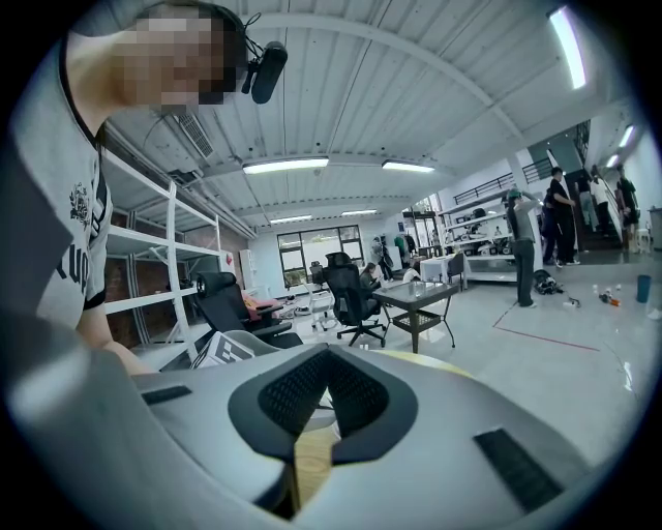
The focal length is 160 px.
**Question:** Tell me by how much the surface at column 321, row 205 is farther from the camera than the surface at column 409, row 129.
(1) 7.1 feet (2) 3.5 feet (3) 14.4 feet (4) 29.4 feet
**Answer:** (1) 7.1 feet

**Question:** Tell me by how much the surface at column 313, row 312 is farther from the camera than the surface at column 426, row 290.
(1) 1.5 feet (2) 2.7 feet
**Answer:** (2) 2.7 feet

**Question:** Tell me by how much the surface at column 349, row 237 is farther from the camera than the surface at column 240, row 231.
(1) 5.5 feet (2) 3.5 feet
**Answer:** (2) 3.5 feet

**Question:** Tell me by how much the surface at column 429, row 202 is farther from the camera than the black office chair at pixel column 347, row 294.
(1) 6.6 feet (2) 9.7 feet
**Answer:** (2) 9.7 feet

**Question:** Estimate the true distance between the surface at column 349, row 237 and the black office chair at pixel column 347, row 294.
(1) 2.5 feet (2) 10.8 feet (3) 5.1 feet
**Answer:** (2) 10.8 feet

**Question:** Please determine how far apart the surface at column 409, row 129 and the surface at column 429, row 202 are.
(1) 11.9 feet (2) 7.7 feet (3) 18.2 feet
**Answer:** (1) 11.9 feet

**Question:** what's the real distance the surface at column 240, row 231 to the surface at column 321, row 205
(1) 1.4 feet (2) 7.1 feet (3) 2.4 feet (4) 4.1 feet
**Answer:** (2) 7.1 feet

